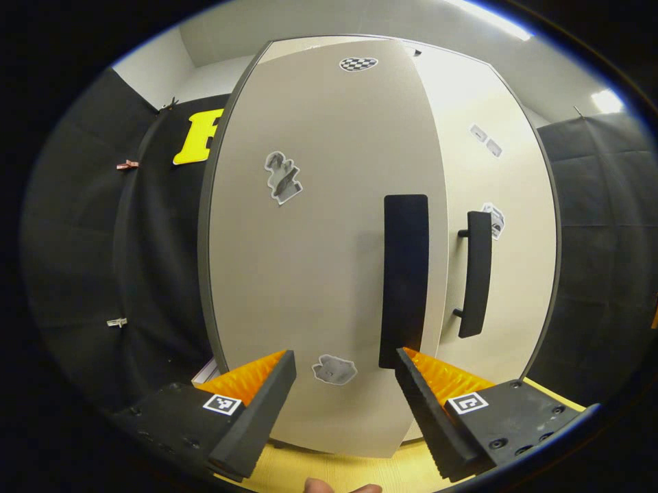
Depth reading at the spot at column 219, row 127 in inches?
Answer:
9.2 inches
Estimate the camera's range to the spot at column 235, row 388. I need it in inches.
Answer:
3.3 inches
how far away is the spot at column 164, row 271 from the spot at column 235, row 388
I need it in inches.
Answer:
32.9 inches
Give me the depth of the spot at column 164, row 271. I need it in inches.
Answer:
26.4 inches
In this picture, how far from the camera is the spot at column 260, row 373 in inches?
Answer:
4.1 inches
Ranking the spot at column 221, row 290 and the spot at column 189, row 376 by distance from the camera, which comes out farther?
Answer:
the spot at column 189, row 376
